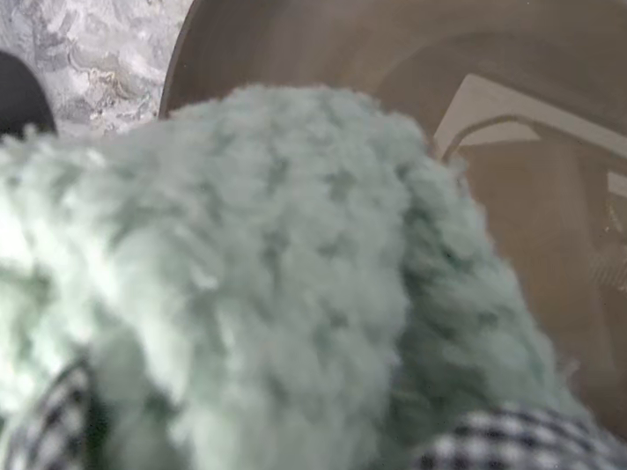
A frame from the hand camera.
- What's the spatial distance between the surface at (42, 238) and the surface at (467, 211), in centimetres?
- Close to 5.4 cm.
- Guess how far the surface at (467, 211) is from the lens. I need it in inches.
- 3.2 in, roughly.
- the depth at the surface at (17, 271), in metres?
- The depth is 0.072 m.
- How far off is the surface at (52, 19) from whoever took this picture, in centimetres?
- 44.1 cm, roughly.
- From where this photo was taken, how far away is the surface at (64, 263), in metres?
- Roughly 0.069 m from the viewpoint.
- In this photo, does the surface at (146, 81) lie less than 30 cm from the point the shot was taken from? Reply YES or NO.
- NO.
